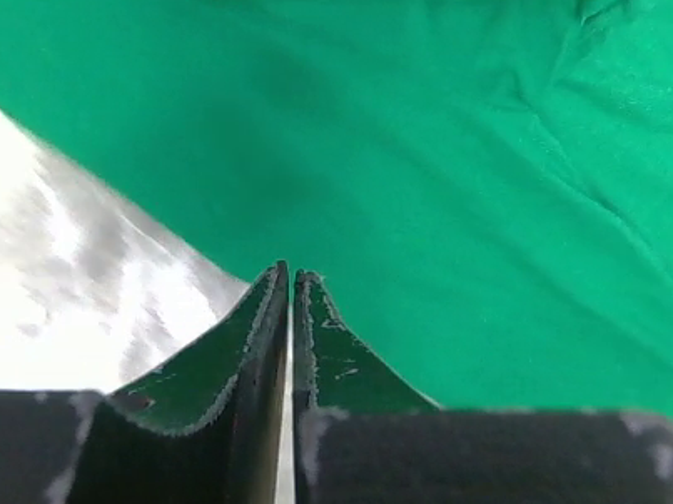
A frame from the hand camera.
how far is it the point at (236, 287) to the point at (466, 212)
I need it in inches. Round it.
3 inches
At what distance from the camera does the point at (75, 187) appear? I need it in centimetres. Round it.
20 centimetres
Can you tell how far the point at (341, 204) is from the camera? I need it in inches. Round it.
9 inches
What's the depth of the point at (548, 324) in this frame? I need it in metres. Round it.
0.26 metres
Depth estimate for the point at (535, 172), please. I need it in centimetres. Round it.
24 centimetres
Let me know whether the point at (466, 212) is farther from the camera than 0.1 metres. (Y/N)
Y
